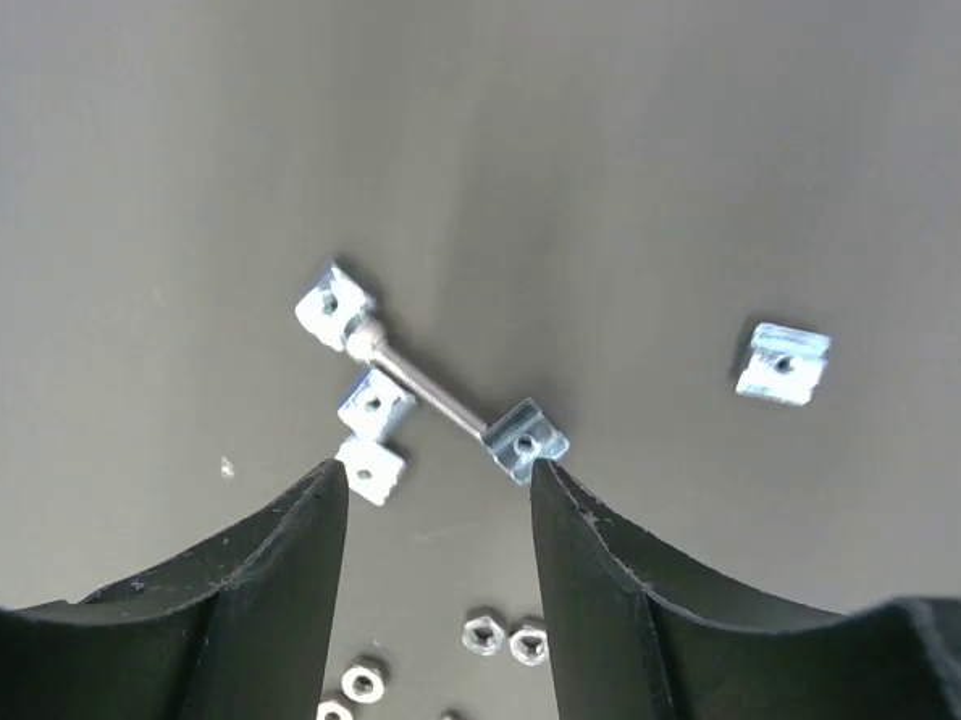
What's the straight-line gap from fingertip to the small square nut near [377, 407]? No need to be exact. 5 cm
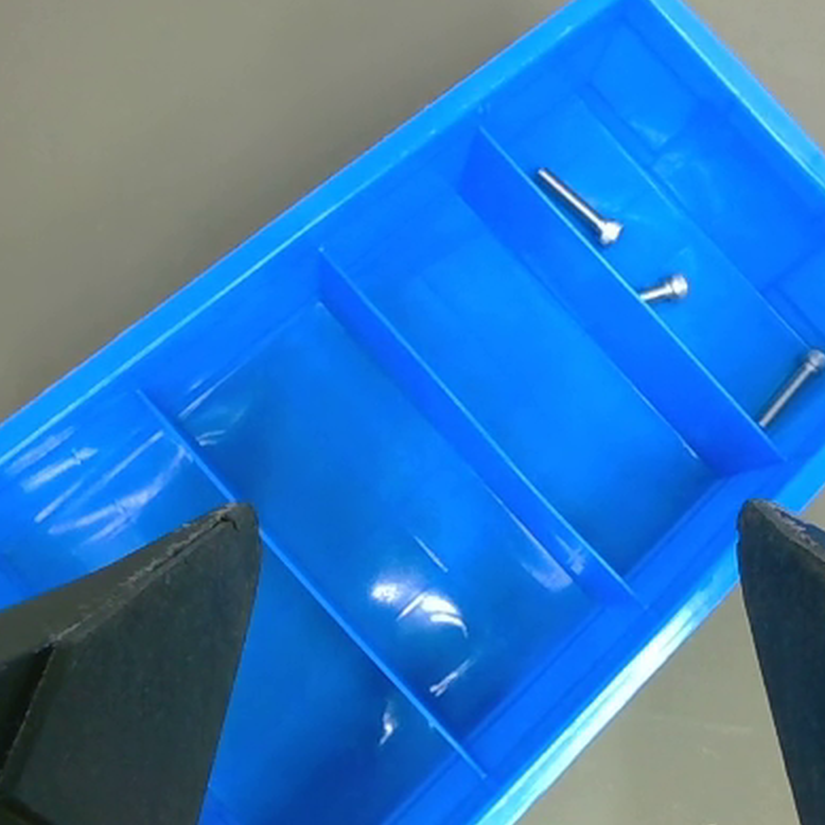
What's the straight-line gap from fingertip to the silver screw near [609, 232]? No need to be exact. 26 cm
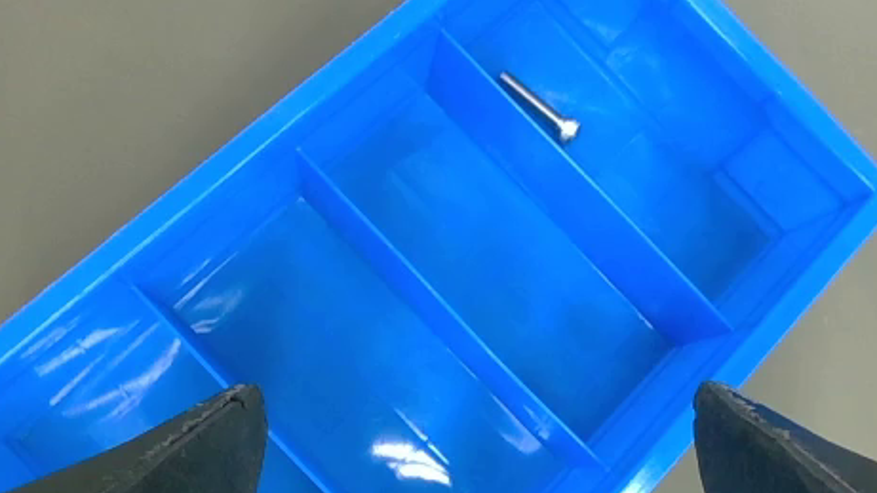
What's the straight-line gap from fingertip to the silver screw near [565, 124]? No need to be exact. 25 cm
